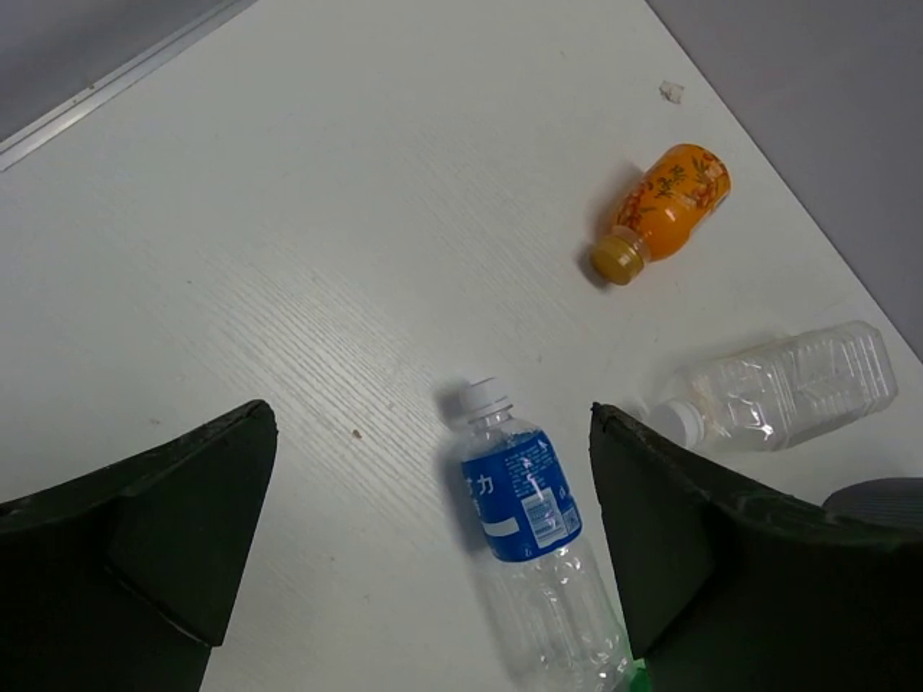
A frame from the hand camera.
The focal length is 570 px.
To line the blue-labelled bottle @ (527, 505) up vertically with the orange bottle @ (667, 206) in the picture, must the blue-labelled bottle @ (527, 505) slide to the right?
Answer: yes
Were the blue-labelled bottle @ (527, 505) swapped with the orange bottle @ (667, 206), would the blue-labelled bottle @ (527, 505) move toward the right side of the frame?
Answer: yes
